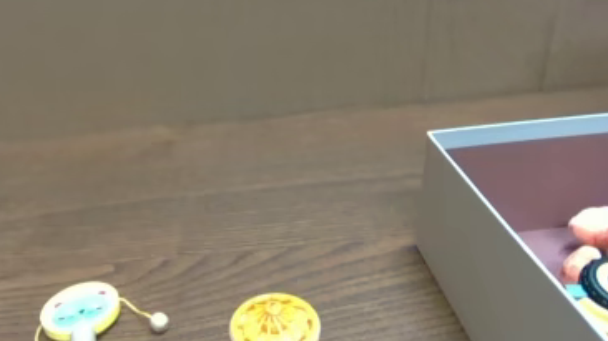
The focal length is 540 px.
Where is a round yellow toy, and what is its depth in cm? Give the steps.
Location: (274, 328)
Endpoints: (231, 340), (318, 340)
Size in pixels = 318 - 231 = 87 px
Actual size ≈ 4.8 cm
Depth = focal length · actual size / size in pixels = 540 · 4.8 / 87 = 29.8 cm
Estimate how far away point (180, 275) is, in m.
0.385
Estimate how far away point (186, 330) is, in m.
0.338
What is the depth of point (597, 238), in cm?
35.4
